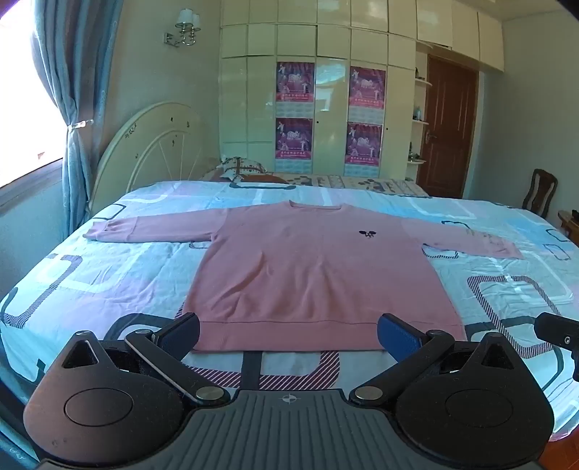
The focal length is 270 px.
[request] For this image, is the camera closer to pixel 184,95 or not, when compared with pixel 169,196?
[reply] no
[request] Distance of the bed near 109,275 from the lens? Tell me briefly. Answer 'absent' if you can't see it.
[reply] About 47.2 centimetres.
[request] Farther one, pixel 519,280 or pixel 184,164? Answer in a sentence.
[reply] Pixel 184,164, it's more distant.
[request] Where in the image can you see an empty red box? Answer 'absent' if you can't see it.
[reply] absent
